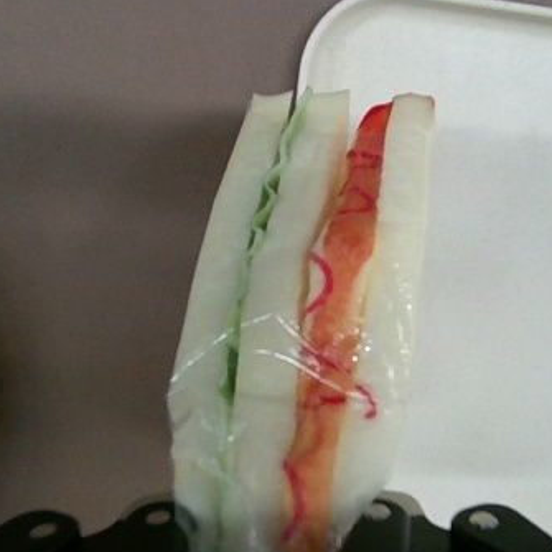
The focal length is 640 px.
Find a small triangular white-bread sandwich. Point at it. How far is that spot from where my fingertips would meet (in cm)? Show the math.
Where the fingertips would meet: pixel (316, 460), depth ≈ 16.3 cm
Small triangular white-bread sandwich: pixel (287, 388), depth ≈ 12.8 cm
Forward = object depth - fingertip depth = 12.8 - 16.3 = -3.5 cm
Right of the fingertips ≈ -0.3 cm
Down from the fingertips ≈ -2.6 cm
Distance = sqrt(forward^2 + right^2 + down^2) = sqrt((-3.5)^2 + (-0.3)^2 + (-2.6)^2) = 4.4 cm
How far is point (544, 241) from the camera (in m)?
0.265
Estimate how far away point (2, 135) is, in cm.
25.9
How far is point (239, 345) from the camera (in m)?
0.135
